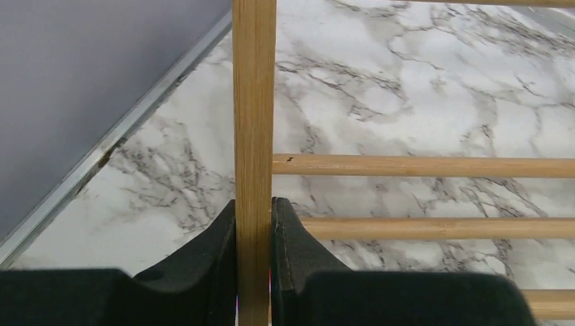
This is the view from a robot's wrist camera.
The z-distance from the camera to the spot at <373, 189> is 29.8 cm.
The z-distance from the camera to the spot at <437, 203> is 29.8 cm.
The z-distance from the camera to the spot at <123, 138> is 29.3 cm.
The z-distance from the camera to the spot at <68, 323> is 3.0 cm.
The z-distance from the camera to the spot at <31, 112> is 24.4 cm.
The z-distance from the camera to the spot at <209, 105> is 31.1 cm.
